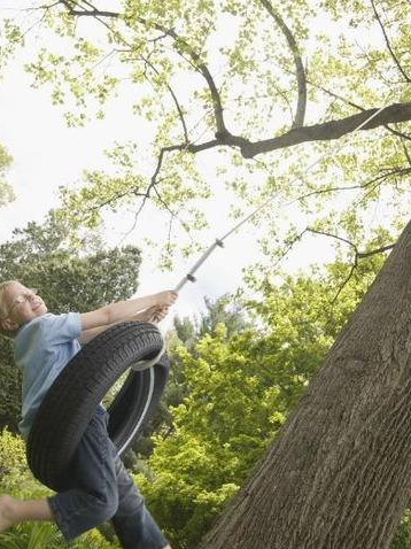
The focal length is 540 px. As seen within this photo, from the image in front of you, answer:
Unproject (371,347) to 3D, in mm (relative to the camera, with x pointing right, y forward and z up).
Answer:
(860, 2775, -378)

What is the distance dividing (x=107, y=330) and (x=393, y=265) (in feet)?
5.88

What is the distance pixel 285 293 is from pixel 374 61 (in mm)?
5196

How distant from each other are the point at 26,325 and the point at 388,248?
6.03m

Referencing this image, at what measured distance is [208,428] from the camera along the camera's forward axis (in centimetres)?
1201

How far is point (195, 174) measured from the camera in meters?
9.45

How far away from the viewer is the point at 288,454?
2517 millimetres

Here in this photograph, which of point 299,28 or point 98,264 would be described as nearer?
point 299,28

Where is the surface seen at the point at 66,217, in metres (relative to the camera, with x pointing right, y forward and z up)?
(-2.23, 8.67, 0.91)

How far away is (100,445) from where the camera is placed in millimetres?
2342

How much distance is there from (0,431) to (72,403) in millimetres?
21884

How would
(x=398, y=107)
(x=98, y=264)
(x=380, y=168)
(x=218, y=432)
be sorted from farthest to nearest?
(x=98, y=264)
(x=218, y=432)
(x=380, y=168)
(x=398, y=107)

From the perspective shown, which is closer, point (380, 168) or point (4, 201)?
point (380, 168)

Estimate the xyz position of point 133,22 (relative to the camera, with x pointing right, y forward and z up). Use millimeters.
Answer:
(-946, 7057, 3324)

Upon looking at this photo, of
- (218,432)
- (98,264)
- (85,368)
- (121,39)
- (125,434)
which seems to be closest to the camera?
(85,368)

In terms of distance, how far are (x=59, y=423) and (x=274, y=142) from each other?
5.15m

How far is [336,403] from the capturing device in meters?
2.61

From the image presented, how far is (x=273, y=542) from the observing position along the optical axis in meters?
2.23

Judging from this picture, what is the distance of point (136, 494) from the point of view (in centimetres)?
256

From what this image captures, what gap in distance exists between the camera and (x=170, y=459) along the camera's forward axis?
12.3 metres

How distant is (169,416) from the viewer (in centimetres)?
2422

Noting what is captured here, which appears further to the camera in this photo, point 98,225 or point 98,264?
point 98,264

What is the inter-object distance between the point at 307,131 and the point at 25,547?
196 inches
